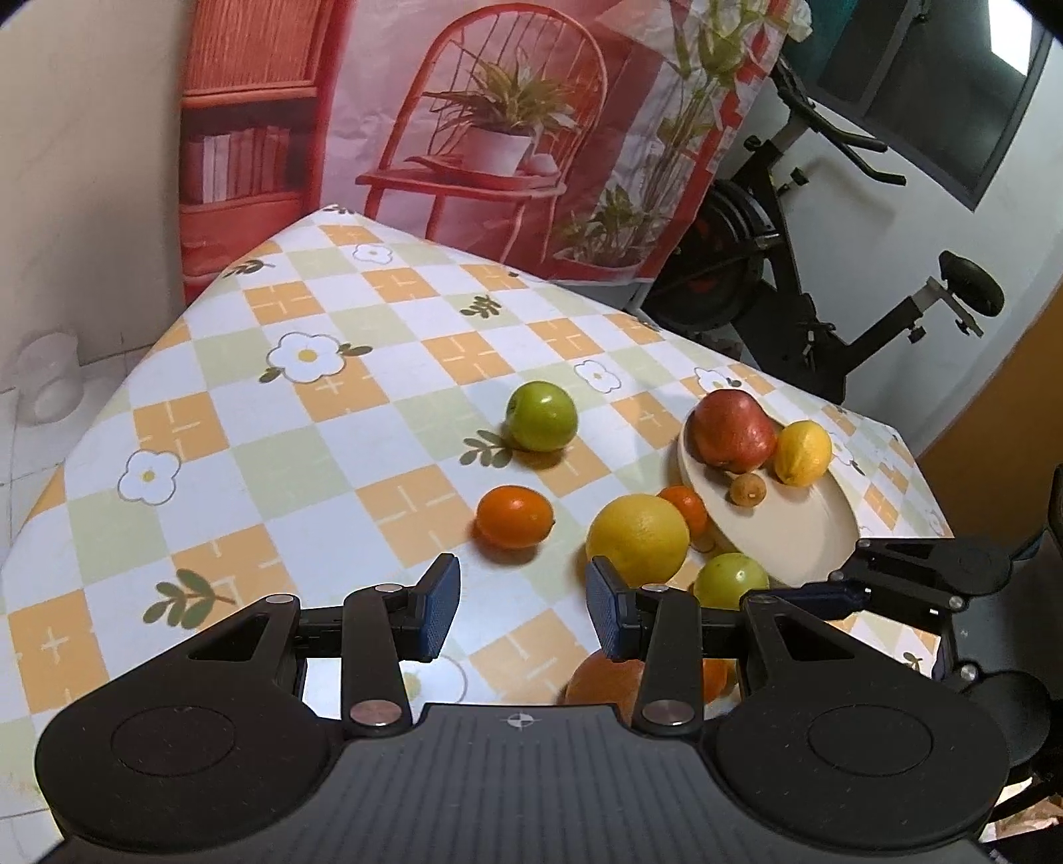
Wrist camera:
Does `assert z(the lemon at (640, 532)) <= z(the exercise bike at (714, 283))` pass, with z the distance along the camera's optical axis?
Yes.
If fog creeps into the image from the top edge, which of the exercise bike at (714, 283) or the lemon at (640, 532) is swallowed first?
The exercise bike.
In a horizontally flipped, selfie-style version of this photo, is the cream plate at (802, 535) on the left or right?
Left.
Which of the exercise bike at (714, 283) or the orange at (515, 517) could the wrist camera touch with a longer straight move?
The exercise bike.
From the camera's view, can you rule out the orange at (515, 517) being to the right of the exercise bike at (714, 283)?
Yes.
